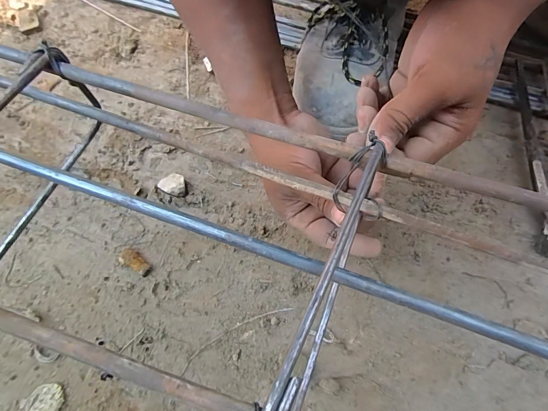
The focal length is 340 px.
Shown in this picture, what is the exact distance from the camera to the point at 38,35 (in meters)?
0.499

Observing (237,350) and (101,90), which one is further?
(101,90)

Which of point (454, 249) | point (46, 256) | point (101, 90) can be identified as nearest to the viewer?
point (454, 249)

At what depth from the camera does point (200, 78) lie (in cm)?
44.2

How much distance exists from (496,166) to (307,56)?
0.793 feet

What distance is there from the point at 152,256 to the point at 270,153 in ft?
0.518

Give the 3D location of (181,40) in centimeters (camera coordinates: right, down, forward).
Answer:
(-12.6, -22.6, 48.3)

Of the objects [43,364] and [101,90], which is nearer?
[43,364]

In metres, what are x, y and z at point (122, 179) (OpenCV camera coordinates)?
(-0.163, -0.027, 0.383)

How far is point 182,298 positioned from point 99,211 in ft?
0.435

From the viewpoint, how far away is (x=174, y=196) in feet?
1.165

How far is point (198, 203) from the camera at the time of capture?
35.8 centimetres

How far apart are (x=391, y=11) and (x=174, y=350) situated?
38.7cm

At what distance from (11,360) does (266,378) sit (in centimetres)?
21.6

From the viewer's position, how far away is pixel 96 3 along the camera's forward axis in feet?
1.763

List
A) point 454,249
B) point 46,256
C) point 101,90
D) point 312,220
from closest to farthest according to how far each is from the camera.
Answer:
point 312,220 → point 454,249 → point 46,256 → point 101,90

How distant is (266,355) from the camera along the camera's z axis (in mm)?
285

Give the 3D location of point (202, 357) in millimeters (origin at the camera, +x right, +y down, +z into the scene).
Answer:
(-59, 128, 289)

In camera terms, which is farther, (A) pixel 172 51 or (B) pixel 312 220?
(A) pixel 172 51

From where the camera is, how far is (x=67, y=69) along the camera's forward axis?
0.654ft

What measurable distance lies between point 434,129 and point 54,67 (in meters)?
0.223

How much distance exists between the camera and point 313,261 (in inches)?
6.64

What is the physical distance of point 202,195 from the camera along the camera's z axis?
0.362 m
